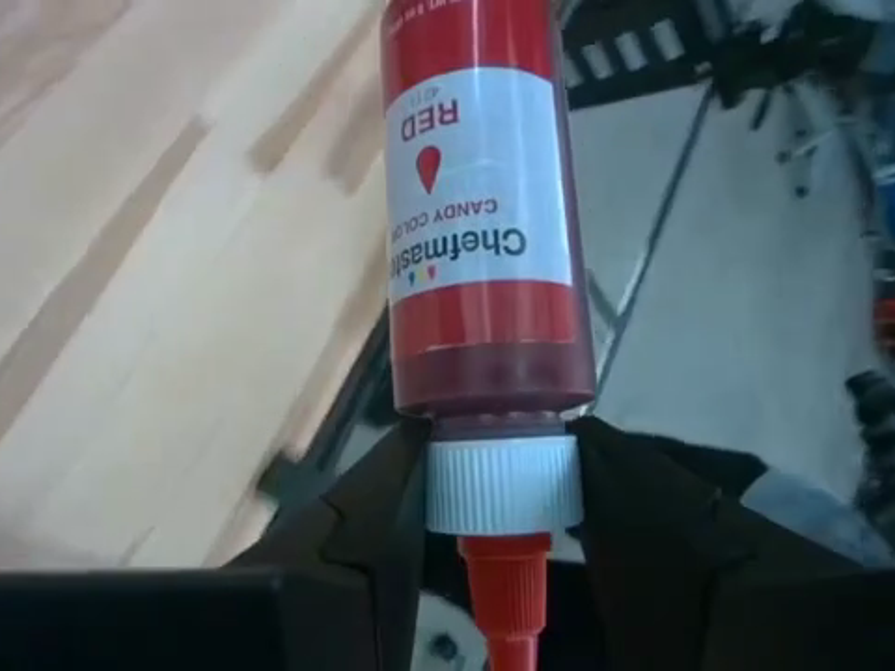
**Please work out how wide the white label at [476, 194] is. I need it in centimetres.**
about 3.0 centimetres

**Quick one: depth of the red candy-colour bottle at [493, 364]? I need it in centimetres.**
about 9.2 centimetres

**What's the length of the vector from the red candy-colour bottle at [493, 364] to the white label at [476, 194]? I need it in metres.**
about 0.028 metres

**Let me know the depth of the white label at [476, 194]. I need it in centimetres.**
about 9.8 centimetres

